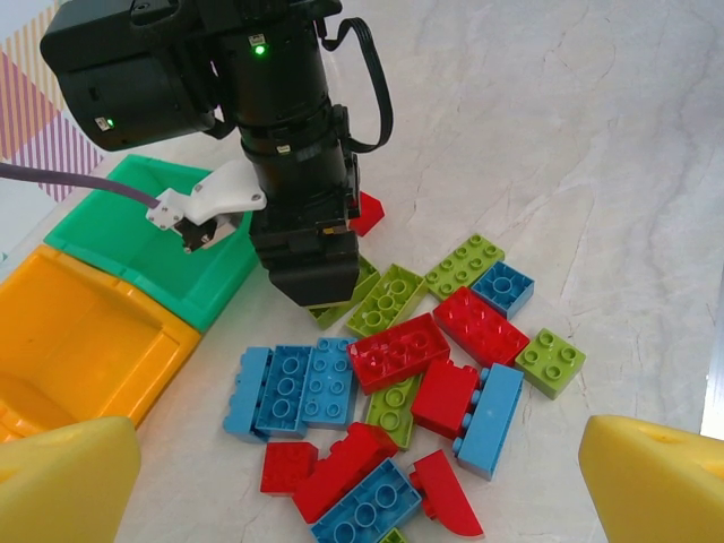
The axial distance from the jaws to the blue lego at (476,449) is 0.117 metres.
The side offset from the fingertips to the red lego at (398,353) works out to 0.029 metres to the right.
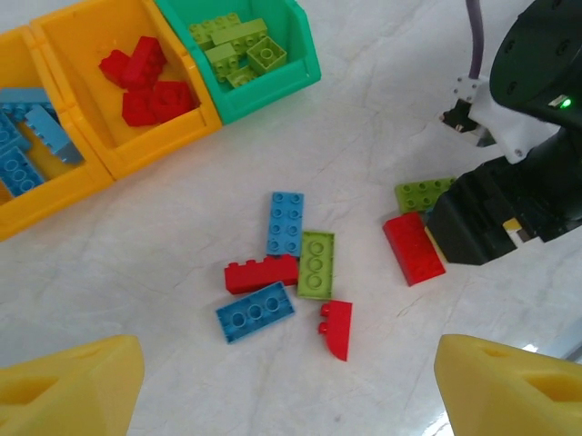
The axial distance from the jaws to the small lime green brick at (267,56) is 0.369 metres.
The side offset from the fingertips to the small lime green brick at (267,56) works out to 0.020 metres to the left.
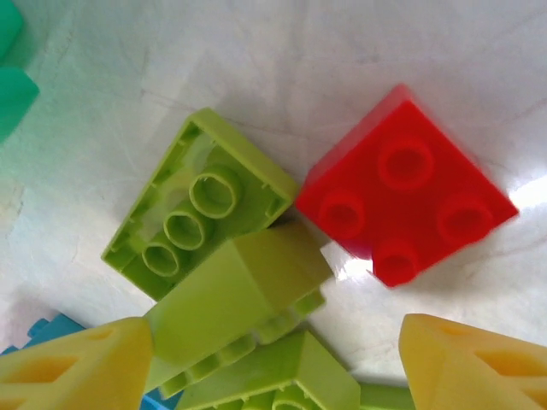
The axial distance from the jaws to the lime green brick at (215,190) is 0.013 metres.
The side offset from the fingertips to the small red plastic brick at (396,194) works out to 0.024 metres to the right.
